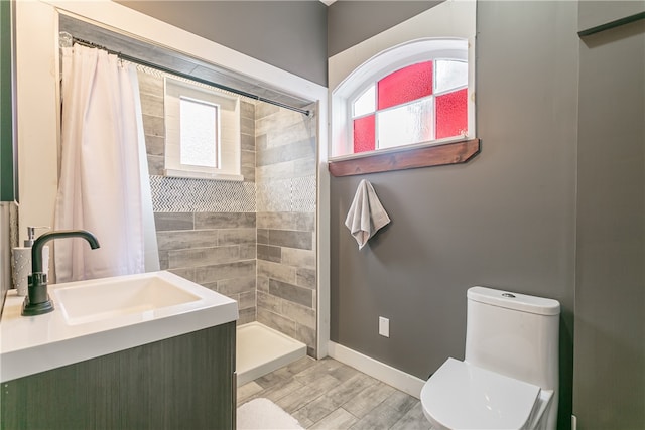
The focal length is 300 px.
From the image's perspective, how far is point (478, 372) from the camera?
140 cm

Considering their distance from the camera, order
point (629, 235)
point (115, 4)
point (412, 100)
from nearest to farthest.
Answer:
point (629, 235), point (115, 4), point (412, 100)

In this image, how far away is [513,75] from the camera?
1539mm

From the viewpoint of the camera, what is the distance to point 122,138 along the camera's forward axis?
1.56 meters

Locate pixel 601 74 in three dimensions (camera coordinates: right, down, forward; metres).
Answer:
(1.13, -0.57, 1.23)

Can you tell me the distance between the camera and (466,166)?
170 centimetres

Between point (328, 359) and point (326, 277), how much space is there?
2.14ft

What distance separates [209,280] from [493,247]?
2281 mm

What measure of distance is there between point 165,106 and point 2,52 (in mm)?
1567

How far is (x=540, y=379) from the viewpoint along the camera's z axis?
1312 millimetres

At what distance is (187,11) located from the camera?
1.67 meters

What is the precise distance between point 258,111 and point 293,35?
941 millimetres

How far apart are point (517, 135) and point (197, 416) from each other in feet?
5.92

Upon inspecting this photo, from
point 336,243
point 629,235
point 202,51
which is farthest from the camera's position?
point 336,243

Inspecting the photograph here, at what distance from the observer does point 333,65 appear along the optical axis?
2.36m

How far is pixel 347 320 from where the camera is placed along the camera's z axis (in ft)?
7.71

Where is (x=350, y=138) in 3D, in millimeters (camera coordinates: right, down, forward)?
(223, -617, 2441)

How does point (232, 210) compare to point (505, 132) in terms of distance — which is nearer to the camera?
point (505, 132)

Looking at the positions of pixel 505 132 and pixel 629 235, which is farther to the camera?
pixel 505 132

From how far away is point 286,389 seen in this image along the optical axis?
2.02m

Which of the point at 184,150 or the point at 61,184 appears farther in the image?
the point at 184,150

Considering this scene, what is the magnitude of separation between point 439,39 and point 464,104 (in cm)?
40

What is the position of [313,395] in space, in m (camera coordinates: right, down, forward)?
(-0.05, 1.16, 1.94)
